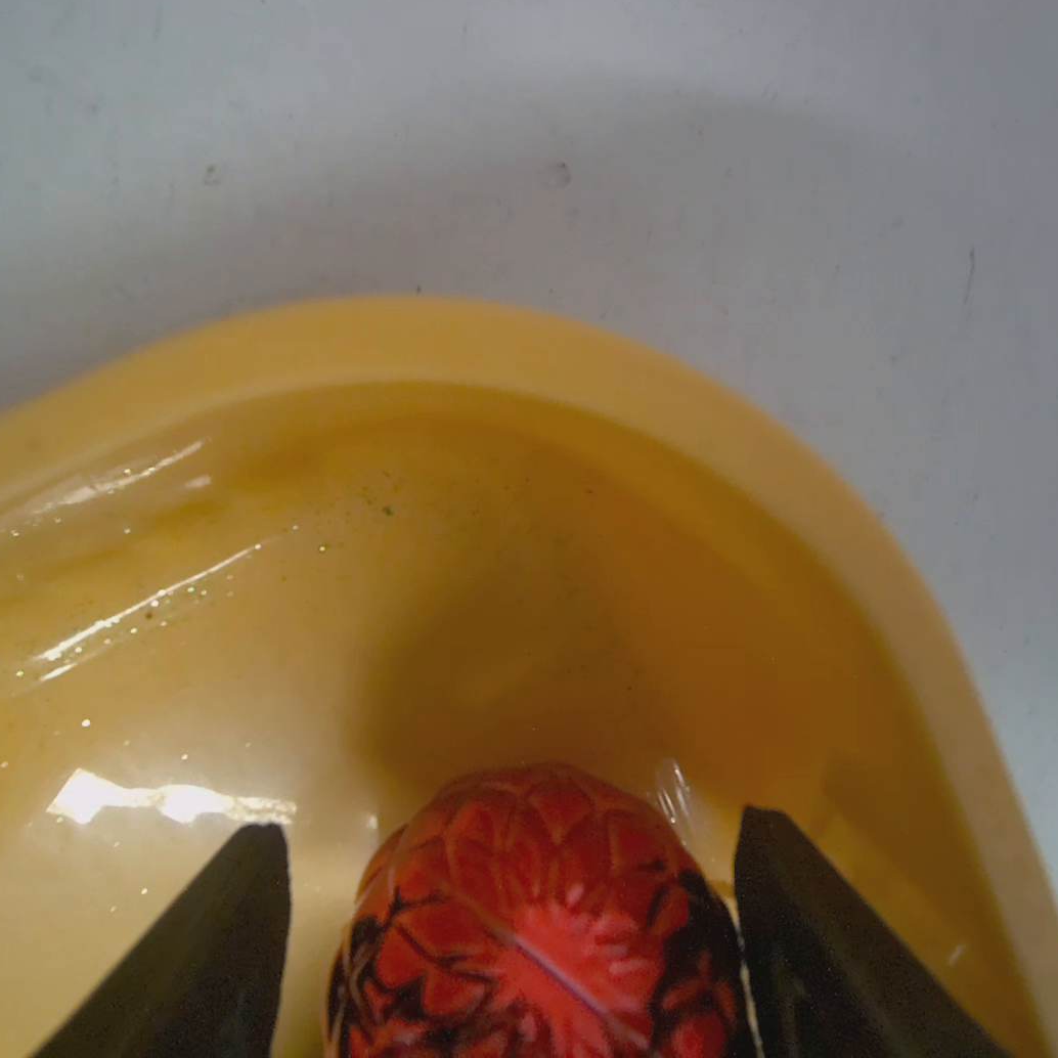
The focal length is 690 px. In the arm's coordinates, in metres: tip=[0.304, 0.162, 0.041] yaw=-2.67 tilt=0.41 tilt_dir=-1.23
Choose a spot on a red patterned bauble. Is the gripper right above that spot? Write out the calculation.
Red patterned bauble: pixel (537, 917)
Where the gripper would land: (476, 857)
Gap right in the picture: about 0.005 m
Gap up in the picture: about 0.007 m, after correcting for the viewing angle (in raw pixels, the point is below the landing spot)
Picture right, in the arm's axes = (cos(yaw), sin(yaw)) = (cos(-2.67), sin(-2.67)) = (-0.891, -0.454)
Picture up, in the arm's axes = (-sin(yaw), cos(yaw)) = (0.454, -0.891)
Move = gap right * picture right + gap up * picture up = 0.005 * (-0.891, -0.454) + 0.007 * (0.454, -0.891) = (-0.001, -0.009) m
Goal = tip + move = (0.304, 0.162) + (-0.001, -0.009) = (0.303, 0.153) m
Distance to move = sqrt((-0.001)^2 + (-0.009)^2) = 0.009 m
Lined up (within 0.02 m)? 0.009 < 0.02, so yes
